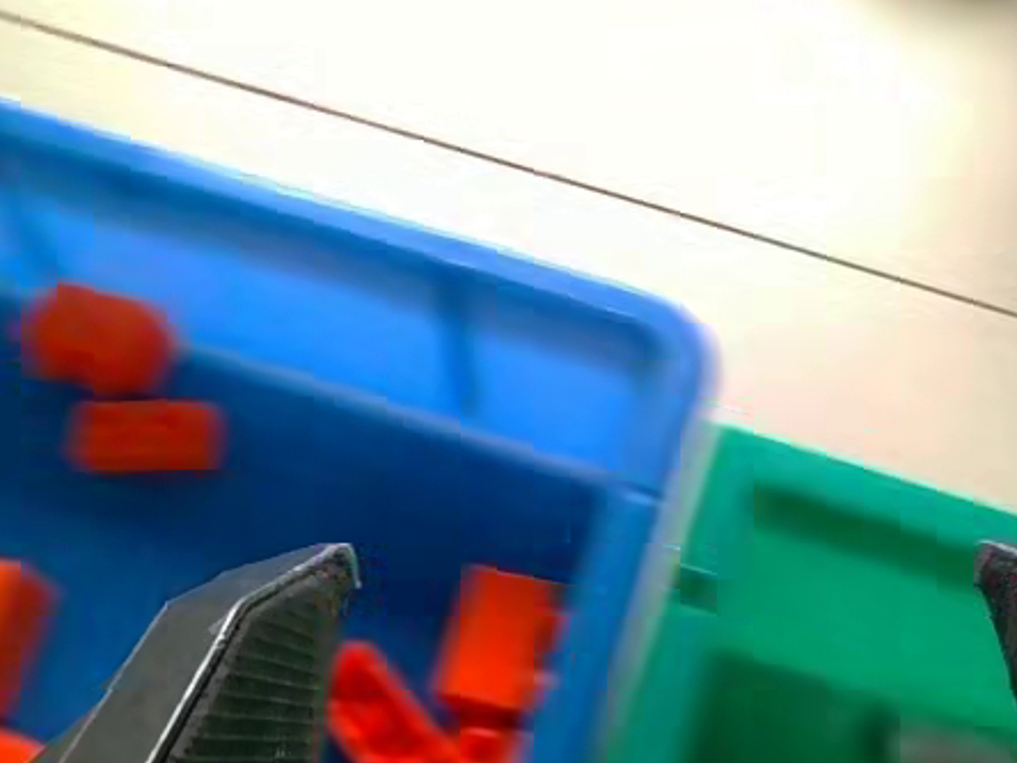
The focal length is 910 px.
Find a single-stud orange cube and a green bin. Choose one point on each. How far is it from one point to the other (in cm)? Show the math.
Single-stud orange cube: at (131, 436), depth ≈ 22.3 cm
Green bin: at (832, 702), depth ≈ 20.3 cm
Offset in the image plane ≈ 17.9 cm
Depth offset = 22.3 - 20.3 = 2.0 cm
Distance = sqrt(offset in the image plane^2 + depth offset^2) = sqrt(17.9^2 + 2.0^2) = 18.0 cm
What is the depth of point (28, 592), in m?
0.20
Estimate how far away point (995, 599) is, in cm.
9.8
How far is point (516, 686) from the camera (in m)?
0.19
